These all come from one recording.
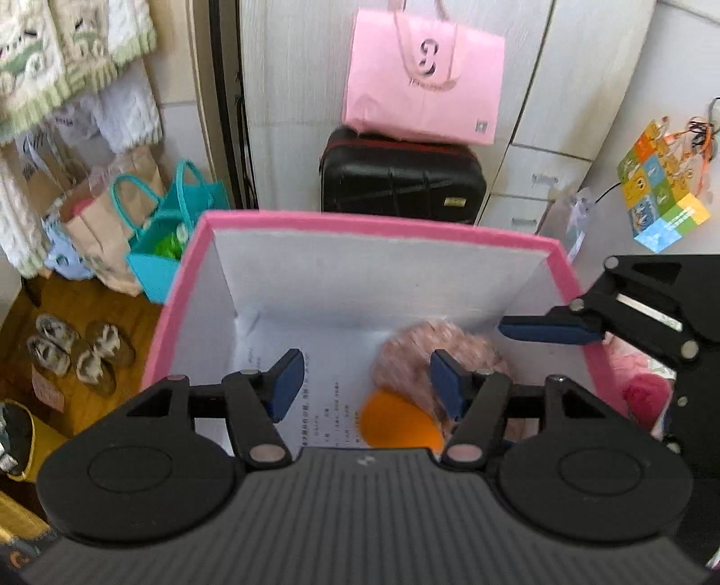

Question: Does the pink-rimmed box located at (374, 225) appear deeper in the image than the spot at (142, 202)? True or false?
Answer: false

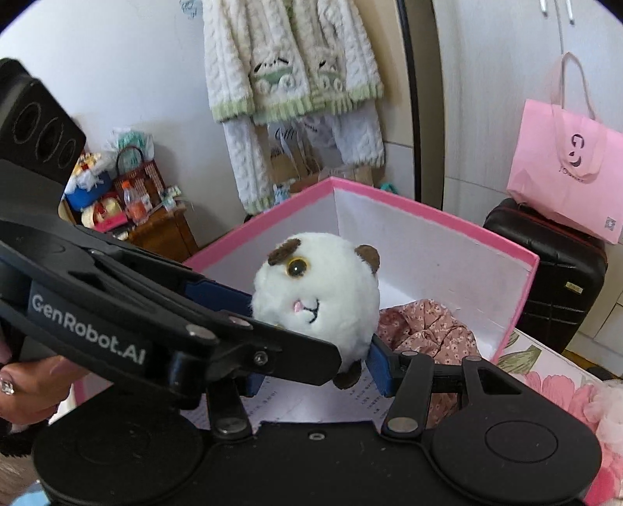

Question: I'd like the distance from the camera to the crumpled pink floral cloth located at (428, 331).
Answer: about 20.3 cm

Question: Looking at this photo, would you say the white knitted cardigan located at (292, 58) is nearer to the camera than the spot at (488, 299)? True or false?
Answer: false

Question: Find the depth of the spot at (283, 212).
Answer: about 25.4 cm

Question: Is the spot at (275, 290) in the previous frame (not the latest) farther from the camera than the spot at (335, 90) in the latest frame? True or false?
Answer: false

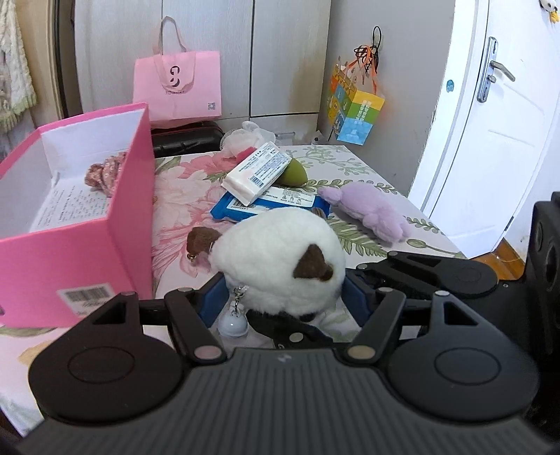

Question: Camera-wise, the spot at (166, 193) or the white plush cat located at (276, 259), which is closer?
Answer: the white plush cat located at (276, 259)

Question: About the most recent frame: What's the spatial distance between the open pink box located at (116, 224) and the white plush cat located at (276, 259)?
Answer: about 10.1 cm

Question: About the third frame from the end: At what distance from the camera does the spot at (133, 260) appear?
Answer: about 63.6 cm

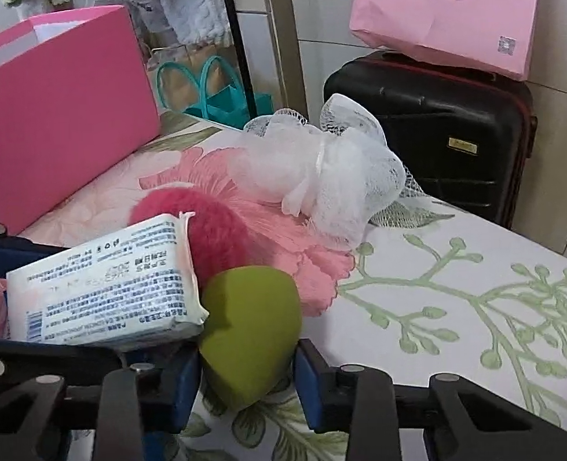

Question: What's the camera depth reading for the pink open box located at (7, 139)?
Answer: about 22.7 cm

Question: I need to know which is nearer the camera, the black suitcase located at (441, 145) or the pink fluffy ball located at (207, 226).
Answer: the pink fluffy ball

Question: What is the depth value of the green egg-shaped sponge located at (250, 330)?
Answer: about 12.9 cm

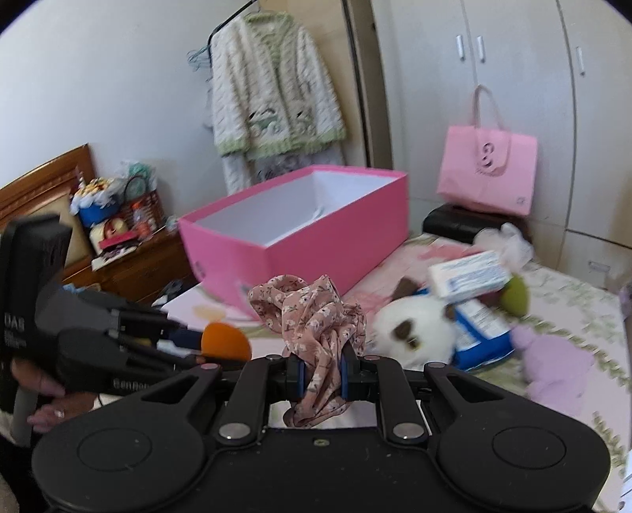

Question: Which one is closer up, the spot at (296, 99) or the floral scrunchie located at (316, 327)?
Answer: the floral scrunchie located at (316, 327)

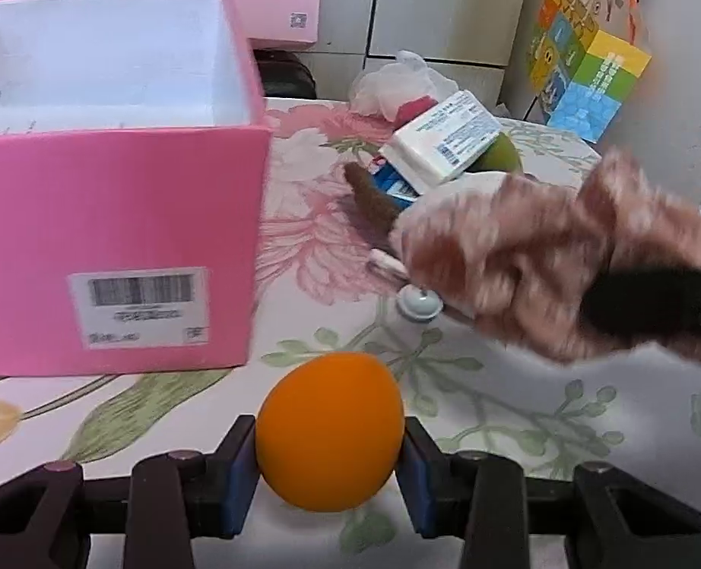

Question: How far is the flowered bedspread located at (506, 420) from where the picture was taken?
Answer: about 23.7 cm

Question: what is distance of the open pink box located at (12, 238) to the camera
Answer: about 16.4 cm

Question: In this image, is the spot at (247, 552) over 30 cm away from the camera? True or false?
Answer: false

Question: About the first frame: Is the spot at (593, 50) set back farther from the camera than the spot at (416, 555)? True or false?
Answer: true

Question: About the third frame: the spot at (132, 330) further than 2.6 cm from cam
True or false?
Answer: true

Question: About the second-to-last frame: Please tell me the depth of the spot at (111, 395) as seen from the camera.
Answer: about 12.1 cm

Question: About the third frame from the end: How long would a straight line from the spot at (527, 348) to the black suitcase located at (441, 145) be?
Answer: about 53.6 cm

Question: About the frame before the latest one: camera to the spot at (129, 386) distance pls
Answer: about 12.6 cm

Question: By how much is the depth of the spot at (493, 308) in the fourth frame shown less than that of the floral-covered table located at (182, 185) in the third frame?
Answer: 17.5 cm

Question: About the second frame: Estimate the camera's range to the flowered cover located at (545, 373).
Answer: about 19.1 cm

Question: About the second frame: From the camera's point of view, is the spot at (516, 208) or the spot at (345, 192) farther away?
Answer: the spot at (516, 208)

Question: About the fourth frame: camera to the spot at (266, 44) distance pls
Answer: about 116.6 cm

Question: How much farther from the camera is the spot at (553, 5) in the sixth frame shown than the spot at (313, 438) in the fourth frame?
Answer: 74.0 cm

